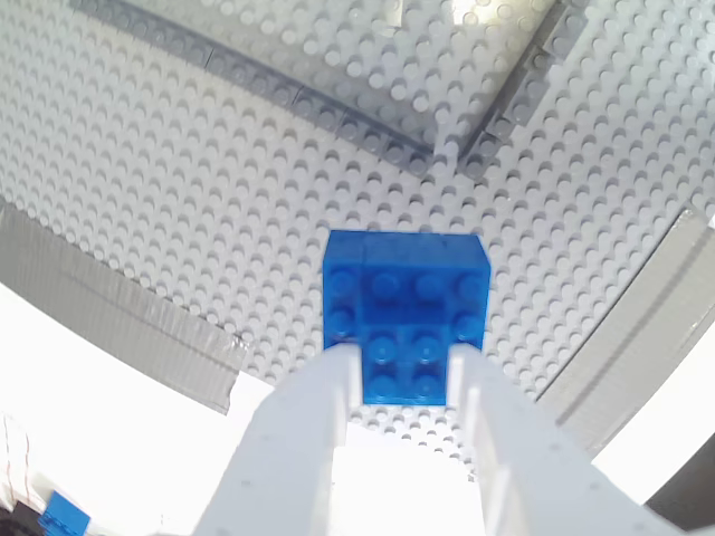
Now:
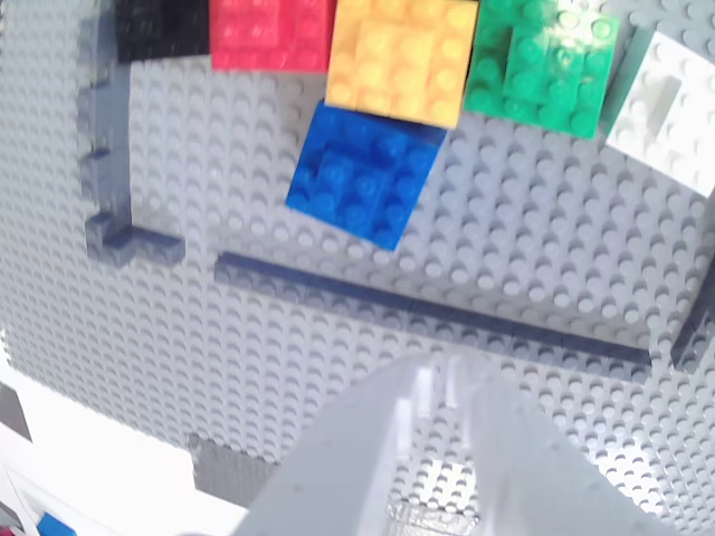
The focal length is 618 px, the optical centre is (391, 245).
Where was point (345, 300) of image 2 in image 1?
[162, 32]
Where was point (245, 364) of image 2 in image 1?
[63, 106]
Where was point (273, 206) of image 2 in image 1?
out of view
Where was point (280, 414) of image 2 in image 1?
[77, 166]
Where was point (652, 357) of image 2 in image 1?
[437, 160]
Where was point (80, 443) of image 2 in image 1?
out of view
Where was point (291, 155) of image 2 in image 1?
out of view
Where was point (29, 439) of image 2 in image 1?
out of view
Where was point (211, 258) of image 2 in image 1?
out of view
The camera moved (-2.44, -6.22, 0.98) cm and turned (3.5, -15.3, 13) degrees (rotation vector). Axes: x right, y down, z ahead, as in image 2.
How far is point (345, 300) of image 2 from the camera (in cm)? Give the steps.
In image 1: (162, 32)
Lens distortion: too large to triangulate
Estimated depth ≈ 18.5 cm
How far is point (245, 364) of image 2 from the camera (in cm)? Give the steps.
In image 1: (63, 106)
Lens distortion: too large to triangulate
Estimated depth ≈ 22.1 cm
